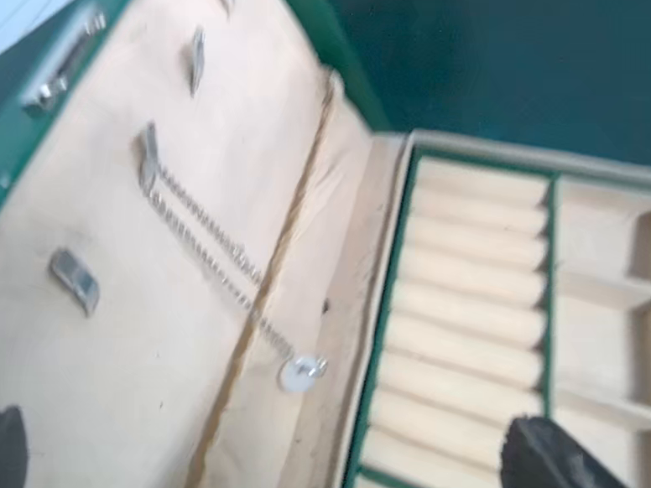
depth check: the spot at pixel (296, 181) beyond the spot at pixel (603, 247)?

No

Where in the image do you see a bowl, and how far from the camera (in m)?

No bowl in view

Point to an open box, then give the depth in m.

(601, 346), 0.28 metres

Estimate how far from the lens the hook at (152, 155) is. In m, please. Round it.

0.16 metres

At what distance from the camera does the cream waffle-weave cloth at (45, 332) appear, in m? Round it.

Not in this picture

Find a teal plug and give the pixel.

Can't see any teal plug

